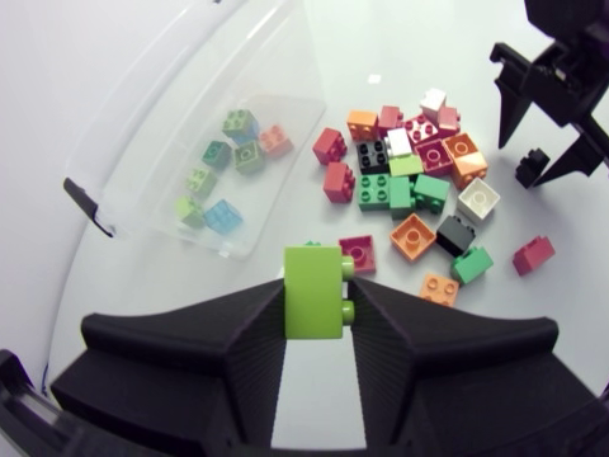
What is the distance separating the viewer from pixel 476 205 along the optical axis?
233mm

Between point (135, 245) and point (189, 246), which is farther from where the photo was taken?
point (135, 245)

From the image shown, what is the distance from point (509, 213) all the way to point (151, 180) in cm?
30.9

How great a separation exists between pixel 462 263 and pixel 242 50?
240 mm

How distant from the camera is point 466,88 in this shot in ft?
0.970

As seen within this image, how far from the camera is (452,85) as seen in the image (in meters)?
0.304

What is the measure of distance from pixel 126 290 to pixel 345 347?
0.334 meters

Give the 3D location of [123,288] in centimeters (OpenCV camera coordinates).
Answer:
(-28.1, 9.8, 37.7)

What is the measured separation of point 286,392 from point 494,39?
55.6 cm

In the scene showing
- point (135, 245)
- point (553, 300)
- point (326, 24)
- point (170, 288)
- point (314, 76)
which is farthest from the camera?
point (326, 24)

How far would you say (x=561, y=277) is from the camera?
0.641 ft

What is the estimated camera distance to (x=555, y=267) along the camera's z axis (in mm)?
201

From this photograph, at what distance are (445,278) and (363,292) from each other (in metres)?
0.177

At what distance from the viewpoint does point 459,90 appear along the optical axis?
0.975 feet

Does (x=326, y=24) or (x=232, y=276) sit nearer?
(x=232, y=276)

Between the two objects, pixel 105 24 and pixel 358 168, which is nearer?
pixel 358 168

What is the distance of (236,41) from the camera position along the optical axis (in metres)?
0.319

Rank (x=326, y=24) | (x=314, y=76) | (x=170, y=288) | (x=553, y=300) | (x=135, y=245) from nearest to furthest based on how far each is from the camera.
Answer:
(x=553, y=300)
(x=314, y=76)
(x=170, y=288)
(x=135, y=245)
(x=326, y=24)

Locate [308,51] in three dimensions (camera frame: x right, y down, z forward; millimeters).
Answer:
(3, -186, 262)

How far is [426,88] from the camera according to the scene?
315 mm

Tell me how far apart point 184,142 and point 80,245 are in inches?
19.80

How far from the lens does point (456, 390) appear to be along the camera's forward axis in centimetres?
3.6

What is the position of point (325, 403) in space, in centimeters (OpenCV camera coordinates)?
(1.8, 16.8, 24.0)
